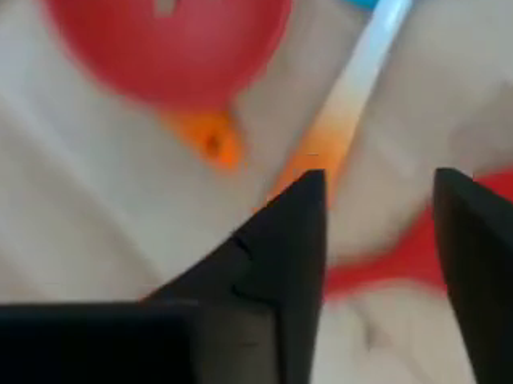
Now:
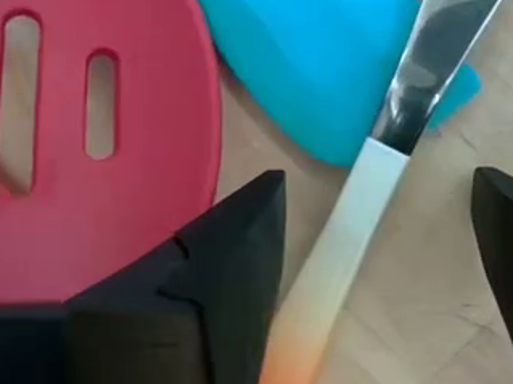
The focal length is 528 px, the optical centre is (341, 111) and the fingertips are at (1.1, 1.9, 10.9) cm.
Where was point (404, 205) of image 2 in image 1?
[411, 39]
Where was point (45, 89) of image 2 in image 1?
out of view
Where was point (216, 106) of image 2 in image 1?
out of view
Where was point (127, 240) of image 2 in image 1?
[230, 56]
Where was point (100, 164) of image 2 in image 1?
[214, 1]
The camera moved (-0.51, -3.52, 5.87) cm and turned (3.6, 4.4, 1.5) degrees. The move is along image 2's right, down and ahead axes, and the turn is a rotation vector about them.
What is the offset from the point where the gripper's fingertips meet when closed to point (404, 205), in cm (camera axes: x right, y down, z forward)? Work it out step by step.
Match in image 1: (411, 39)
Lens distortion: small
With the camera's turn undone = (411, 39) rotated by (-3.6, -4.4, -1.5) degrees = (368, 72)
Parallax in y = 72 − 205 = -133 px
Pixels from centre = 72 − 111 = -39 px
Depth = (focal length × move down − pixels from centre × move ahead) / parallax = (528 × (-3.52) − (-39) × 5.87) / (-133) = (-1858.56 − (-228.93)) / (-133) = -1629.63 / (-133) = 12.3 cm
Right of the camera = (x − centre x) × depth / focal length = (404 − 341) × 12.3 / 528 = 1.5 cm
Down from the camera = (y − centre y) × depth / focal length = (205 − 111) × 12.3 / 528 = 2.2 cm
From the fingertips = (right, down, depth) − fingertips = (1.5, 2.2, 12.3) − (1.1, 1.9, 10.9) = (0.4, 0.3, 1.4) cm
Between the fingers? maybe
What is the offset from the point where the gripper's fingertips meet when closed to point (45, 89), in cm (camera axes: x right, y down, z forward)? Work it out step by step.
Match in image 1: out of view, so can't triangulate
Estimated depth ≈ 9.3 cm
Right of the camera = (x − centre x) × depth / focal length = (45 − 341) × 9.3 / 528 = -5.2 cm
Down from the camera = (y − centre y) × depth / focal length = (89 − 111) × 9.3 / 528 = -0.4 cm
From the fingertips = (right, down, depth) − fingertips = (-5.2, -0.4, 9.3) − (1.1, 1.9, 10.9) = (-6.3, -2.3, -1.6) cm
Between the fingers? no
